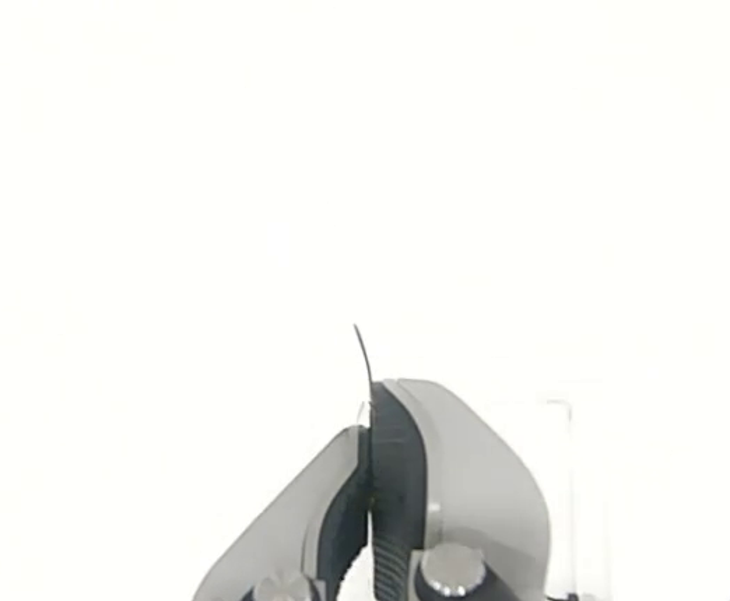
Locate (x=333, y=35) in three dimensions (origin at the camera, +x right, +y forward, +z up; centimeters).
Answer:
(-1.5, 31.9, 11.7)

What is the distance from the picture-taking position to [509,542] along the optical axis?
94 mm

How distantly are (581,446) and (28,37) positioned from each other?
12.85 inches

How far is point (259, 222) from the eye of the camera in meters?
0.296

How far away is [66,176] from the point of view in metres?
0.314

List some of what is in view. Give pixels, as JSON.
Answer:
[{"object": "zip tie", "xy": [361, 355]}]

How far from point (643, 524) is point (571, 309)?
0.094 metres

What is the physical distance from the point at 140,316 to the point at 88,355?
0.030 m

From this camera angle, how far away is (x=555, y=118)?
0.966 feet

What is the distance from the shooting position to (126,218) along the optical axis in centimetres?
30.4

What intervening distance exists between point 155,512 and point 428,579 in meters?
0.215

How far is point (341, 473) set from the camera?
106 millimetres

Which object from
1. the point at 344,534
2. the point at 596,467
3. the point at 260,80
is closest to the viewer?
the point at 344,534

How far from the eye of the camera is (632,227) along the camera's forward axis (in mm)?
276

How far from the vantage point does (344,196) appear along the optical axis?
0.295 m

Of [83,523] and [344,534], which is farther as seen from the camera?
[83,523]

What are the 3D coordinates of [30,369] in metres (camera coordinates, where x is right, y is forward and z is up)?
(-0.156, 0.288, -0.035)

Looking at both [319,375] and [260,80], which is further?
[260,80]
